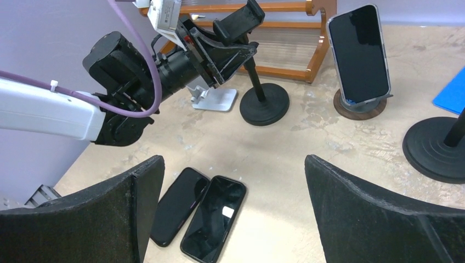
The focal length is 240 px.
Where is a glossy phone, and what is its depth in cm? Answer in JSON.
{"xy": [354, 27], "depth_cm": 36.3}
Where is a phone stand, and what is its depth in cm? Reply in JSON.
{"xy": [433, 145], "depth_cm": 36.3}
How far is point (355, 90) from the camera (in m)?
0.40
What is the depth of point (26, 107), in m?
0.27
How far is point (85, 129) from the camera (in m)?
0.32
